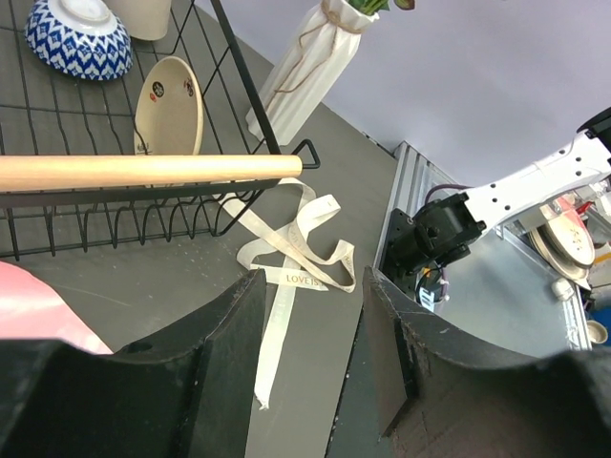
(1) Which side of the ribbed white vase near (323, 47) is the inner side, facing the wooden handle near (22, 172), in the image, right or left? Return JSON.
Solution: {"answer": "left"}
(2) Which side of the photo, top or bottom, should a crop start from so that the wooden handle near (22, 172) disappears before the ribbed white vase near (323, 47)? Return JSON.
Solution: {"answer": "bottom"}
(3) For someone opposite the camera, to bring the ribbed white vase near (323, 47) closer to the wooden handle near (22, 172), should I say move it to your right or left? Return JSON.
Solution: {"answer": "right"}
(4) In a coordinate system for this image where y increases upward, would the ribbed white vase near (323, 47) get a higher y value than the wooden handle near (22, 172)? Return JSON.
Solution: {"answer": "yes"}
